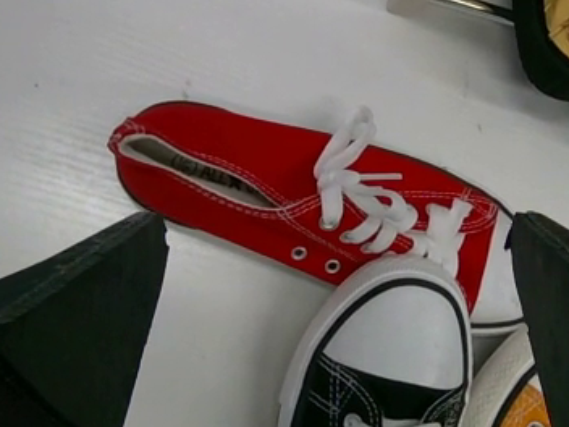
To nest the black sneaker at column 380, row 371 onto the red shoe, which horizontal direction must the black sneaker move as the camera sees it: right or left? Left.
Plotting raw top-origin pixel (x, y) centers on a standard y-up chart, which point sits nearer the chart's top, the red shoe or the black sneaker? The black sneaker.
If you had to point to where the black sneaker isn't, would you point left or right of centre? Left.
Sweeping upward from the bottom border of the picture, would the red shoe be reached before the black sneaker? No.
